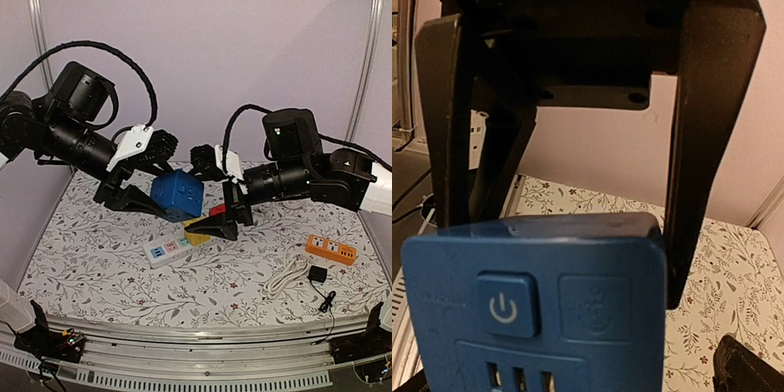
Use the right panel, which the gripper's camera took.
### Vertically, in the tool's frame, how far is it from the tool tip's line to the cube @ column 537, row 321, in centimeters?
up 4.6 centimeters

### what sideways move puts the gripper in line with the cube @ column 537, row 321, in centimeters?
left 1.1 centimeters

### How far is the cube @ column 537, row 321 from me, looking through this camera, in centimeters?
5.2 centimeters

